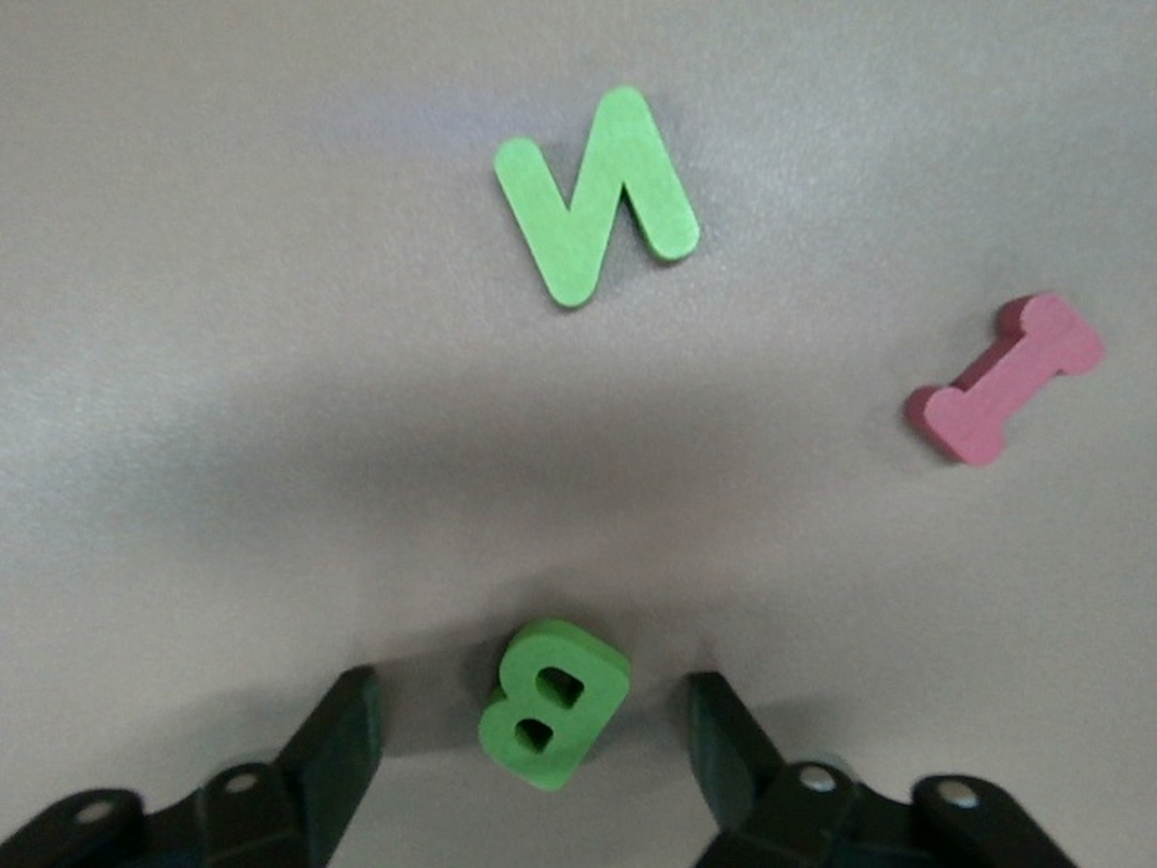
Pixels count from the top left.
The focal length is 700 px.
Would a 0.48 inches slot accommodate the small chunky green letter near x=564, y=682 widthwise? no
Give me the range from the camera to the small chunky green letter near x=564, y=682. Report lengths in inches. ~5.7 inches
